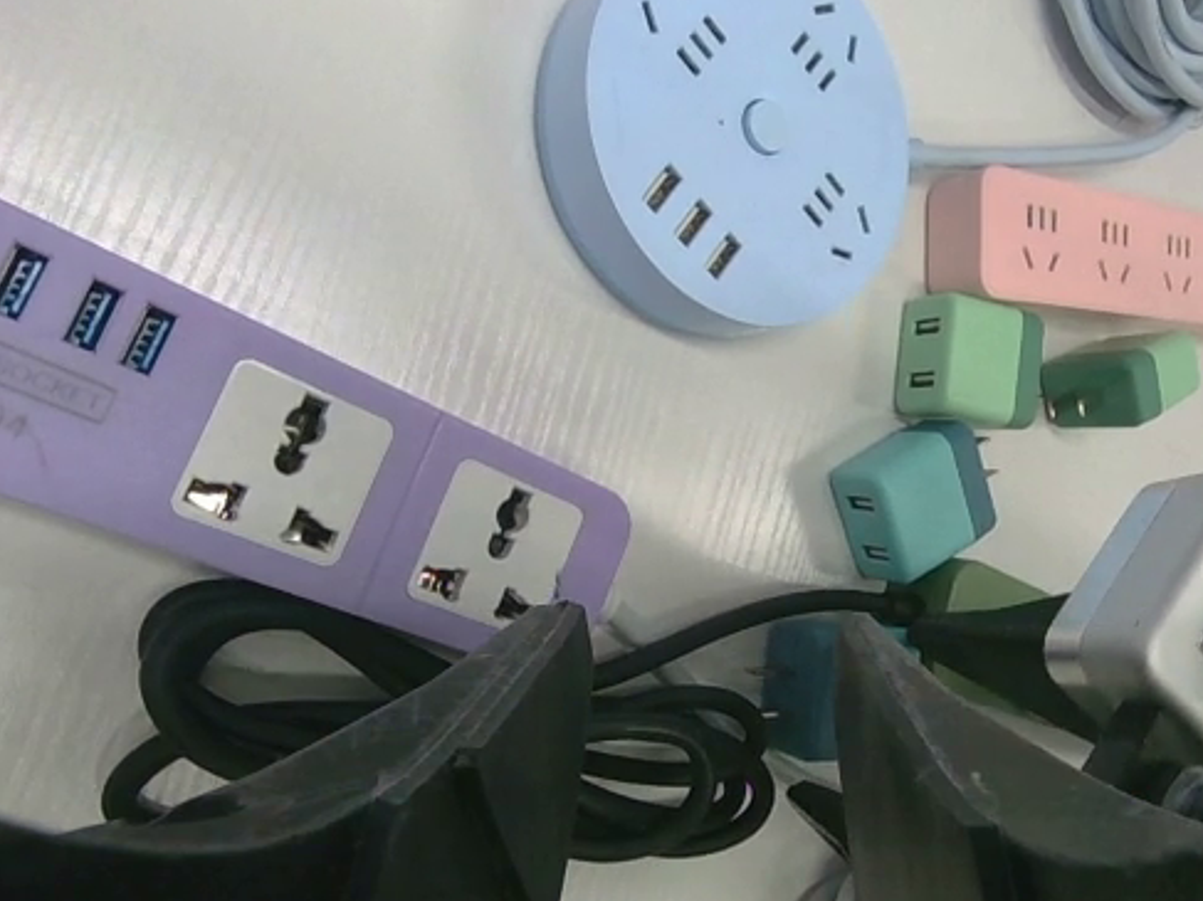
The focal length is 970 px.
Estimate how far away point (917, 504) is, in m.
0.305
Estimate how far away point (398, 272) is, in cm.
23.4
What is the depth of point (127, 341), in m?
0.179
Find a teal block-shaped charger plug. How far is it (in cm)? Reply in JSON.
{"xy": [915, 502], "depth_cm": 30.4}
